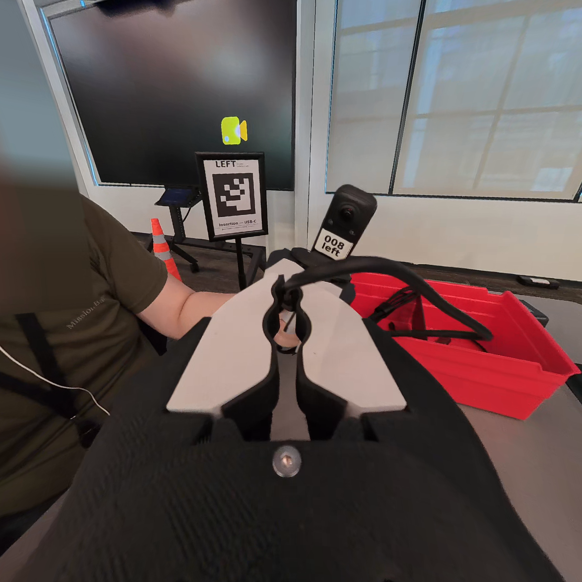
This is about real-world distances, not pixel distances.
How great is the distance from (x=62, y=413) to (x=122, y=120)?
201.8 centimetres

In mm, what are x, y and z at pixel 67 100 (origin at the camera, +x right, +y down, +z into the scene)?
(-2768, -2363, 3023)

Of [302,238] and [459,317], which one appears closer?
[459,317]

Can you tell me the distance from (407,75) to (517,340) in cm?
282.3

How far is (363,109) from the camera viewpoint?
242.0 centimetres

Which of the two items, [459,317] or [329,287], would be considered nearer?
[459,317]

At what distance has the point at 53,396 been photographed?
32.5 centimetres

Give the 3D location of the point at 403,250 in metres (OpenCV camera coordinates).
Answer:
(1.266, -0.453, 2.753)

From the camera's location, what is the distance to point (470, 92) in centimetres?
212.7

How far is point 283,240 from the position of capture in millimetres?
2952

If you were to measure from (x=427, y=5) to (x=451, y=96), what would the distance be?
2.302ft

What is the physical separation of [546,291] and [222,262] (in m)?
3.29

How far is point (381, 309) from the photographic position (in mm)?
460

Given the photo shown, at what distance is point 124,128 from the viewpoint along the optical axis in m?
1.66

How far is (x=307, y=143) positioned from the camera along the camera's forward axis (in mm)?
2555

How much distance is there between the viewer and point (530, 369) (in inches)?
11.15

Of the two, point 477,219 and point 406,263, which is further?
point 406,263
